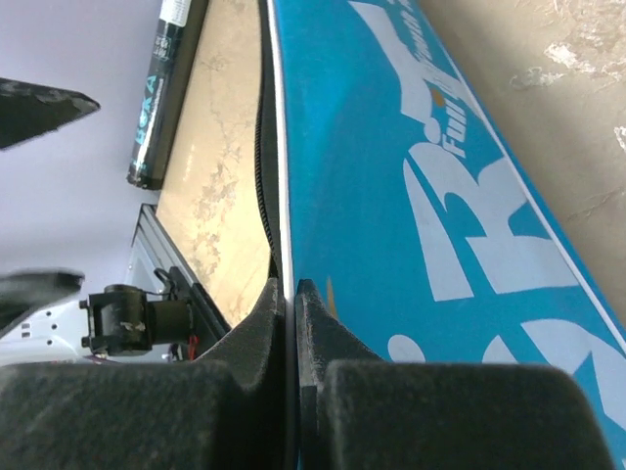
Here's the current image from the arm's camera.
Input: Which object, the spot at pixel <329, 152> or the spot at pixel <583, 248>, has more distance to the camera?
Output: the spot at pixel <583, 248>
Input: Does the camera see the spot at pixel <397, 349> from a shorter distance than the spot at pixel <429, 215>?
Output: yes
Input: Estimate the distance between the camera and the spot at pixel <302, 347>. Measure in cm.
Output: 8.6 cm
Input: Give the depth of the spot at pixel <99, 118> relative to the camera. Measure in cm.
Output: 68.5 cm
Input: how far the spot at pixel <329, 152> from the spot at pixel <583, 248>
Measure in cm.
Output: 17.9 cm
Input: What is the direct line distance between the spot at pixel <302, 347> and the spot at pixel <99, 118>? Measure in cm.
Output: 72.6 cm
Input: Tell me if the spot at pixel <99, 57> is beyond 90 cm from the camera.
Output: no
